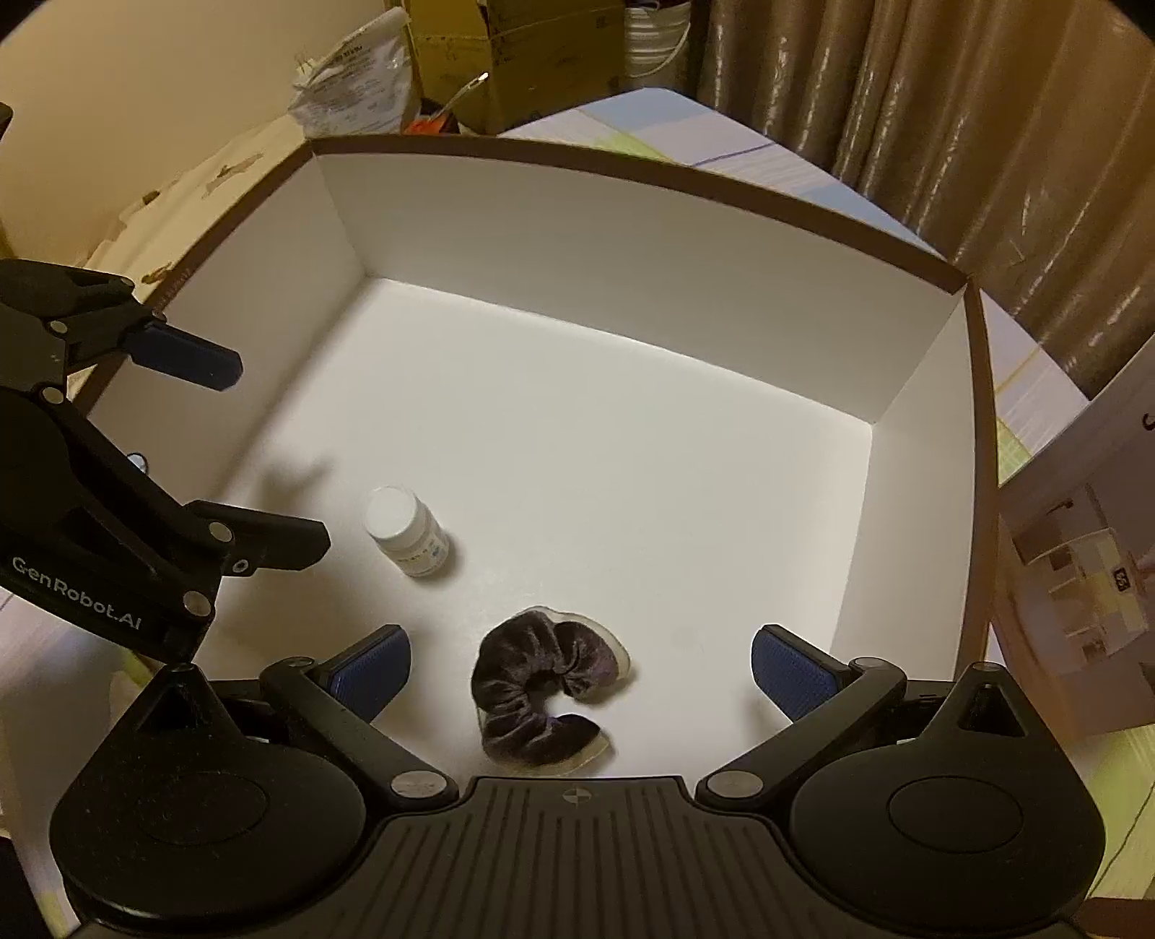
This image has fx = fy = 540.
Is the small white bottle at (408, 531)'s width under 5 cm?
yep
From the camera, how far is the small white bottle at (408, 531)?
Maybe 21.8 cm.
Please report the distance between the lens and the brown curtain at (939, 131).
It's about 79.0 cm away.
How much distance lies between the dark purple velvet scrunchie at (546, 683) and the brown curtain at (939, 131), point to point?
Looks like 138.7 cm.
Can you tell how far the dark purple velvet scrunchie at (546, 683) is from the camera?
Close to 21.6 cm.
